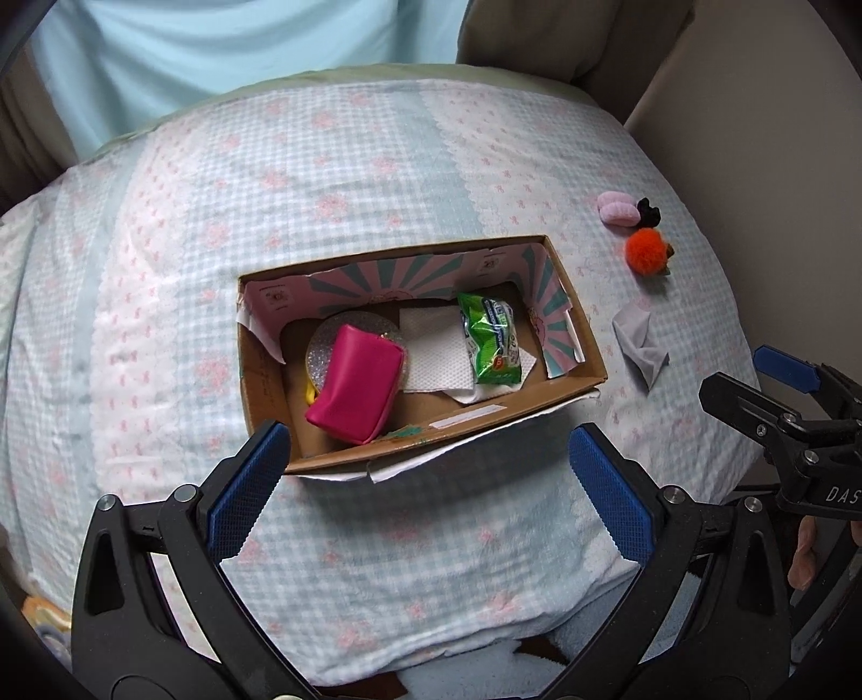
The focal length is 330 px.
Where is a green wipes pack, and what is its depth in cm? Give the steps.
Pixel: (491, 340)
Edge pixels: (483, 296), (500, 385)
Apparent size = sqrt((500 - 483)^2 + (385 - 296)^2) = 91 px
Physical size: about 9.7 cm
Depth = focal length * physical size / apparent size = 330 * 9.7 / 91 = 35.2 cm
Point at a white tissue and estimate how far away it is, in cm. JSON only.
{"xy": [437, 356], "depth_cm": 36.3}
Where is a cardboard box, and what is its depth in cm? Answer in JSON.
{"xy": [566, 393], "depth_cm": 27.4}
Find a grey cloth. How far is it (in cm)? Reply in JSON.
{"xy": [641, 345], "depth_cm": 40.8}
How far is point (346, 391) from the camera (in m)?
0.277
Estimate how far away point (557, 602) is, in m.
0.274
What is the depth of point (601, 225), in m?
0.486
